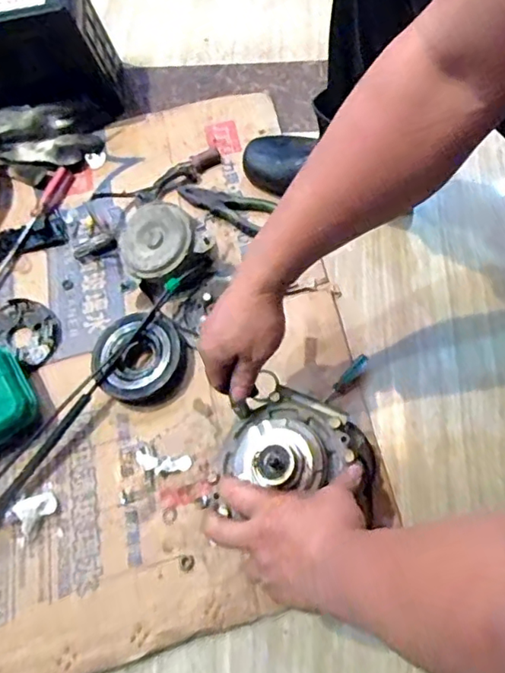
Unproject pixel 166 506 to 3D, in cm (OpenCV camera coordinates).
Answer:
(-8.8, 18.1, 67.3)

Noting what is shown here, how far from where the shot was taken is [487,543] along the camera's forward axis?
254 millimetres

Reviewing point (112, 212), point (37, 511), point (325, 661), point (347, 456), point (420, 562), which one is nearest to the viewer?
point (420, 562)

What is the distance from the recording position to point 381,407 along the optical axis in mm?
661

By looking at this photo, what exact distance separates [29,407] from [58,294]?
164mm

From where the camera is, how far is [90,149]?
83.4 cm

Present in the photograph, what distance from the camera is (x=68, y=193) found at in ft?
2.701

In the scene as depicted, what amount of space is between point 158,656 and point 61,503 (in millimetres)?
189

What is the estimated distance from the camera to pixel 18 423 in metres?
0.684

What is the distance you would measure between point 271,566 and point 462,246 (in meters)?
0.466

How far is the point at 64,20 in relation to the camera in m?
0.716

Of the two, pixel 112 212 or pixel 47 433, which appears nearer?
pixel 47 433

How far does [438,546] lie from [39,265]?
65.8 centimetres

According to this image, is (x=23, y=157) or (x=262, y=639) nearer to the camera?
(x=262, y=639)

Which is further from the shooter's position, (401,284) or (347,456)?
(401,284)

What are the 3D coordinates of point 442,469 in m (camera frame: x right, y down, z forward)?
(0.218, 0.146, 0.627)

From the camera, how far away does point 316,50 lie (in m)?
0.876

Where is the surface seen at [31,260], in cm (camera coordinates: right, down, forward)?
(-29.2, -11.1, 79.2)

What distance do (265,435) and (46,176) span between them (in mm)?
540

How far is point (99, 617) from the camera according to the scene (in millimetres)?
641

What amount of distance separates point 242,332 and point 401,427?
27.8 centimetres

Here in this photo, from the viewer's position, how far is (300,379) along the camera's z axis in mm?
685

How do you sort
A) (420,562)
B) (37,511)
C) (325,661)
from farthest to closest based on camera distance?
1. (37,511)
2. (325,661)
3. (420,562)
